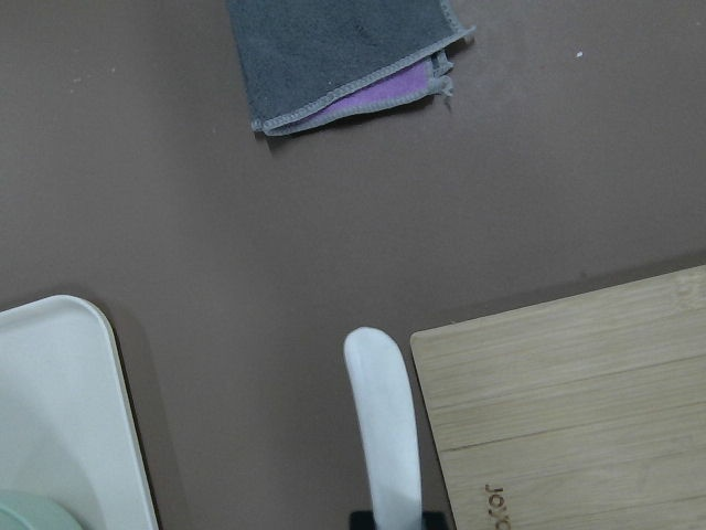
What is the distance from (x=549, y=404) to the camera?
265 millimetres

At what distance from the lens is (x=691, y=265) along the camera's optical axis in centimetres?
27.0

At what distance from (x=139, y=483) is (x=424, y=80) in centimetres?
29.8

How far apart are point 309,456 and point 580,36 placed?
287 mm

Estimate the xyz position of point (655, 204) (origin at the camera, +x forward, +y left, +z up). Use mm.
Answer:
(274, -162, 31)

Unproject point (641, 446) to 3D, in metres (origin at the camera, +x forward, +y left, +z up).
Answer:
(0.256, -0.144, -0.092)

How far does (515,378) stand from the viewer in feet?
0.881

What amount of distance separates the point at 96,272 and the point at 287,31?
197 millimetres

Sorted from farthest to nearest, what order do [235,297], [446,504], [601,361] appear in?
[235,297], [446,504], [601,361]

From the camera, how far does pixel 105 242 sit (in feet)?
1.103

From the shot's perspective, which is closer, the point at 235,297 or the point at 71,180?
the point at 235,297

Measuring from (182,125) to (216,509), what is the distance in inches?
9.56

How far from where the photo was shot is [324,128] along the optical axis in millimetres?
310

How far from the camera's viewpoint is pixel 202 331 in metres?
0.321

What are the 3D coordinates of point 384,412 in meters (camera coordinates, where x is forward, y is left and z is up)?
(0.145, -0.009, -0.042)

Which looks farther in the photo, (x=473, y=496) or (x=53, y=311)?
(x=53, y=311)

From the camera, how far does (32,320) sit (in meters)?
0.342

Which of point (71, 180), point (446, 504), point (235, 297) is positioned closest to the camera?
point (446, 504)

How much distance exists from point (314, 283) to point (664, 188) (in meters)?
0.201

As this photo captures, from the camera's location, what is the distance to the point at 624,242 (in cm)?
27.6

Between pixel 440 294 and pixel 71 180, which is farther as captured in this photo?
pixel 71 180

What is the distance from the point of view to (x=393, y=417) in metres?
0.145

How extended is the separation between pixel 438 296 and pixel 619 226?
0.343 ft
